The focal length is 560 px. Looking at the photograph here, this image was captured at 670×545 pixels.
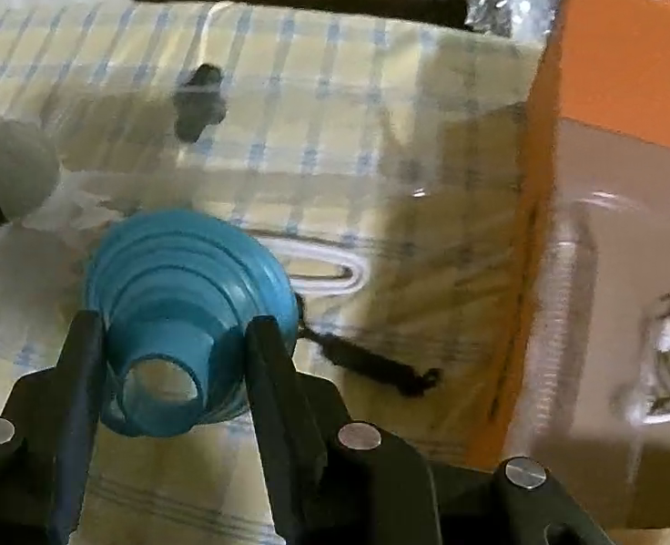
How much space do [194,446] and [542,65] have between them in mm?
250

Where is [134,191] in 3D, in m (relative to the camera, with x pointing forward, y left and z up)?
(0.287, 0.108, 0.043)

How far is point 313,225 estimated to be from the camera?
280mm

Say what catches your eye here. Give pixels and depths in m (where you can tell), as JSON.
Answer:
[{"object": "black cord", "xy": [380, 365]}, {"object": "white cable", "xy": [355, 273]}, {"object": "blue collapsible funnel", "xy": [187, 296], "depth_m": 0.117}, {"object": "open orange cardboard box", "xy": [643, 87], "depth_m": 0.265}]

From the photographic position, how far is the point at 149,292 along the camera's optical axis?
11.6 cm

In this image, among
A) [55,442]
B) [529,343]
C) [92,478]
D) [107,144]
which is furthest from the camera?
[107,144]

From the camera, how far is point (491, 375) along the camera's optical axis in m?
0.239

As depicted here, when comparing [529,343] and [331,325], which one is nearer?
[529,343]

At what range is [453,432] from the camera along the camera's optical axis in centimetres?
24.2

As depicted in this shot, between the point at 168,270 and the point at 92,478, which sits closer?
the point at 168,270

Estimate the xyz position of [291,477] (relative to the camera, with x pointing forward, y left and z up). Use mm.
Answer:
(80, 5, -30)

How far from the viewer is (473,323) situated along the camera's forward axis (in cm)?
26.1

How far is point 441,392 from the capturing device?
9.81 inches

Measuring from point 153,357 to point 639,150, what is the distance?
300 mm

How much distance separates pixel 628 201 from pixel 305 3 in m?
0.463

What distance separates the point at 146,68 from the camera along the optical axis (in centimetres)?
31.8

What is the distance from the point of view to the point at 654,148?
294 mm

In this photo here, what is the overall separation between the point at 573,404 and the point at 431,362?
0.074 m
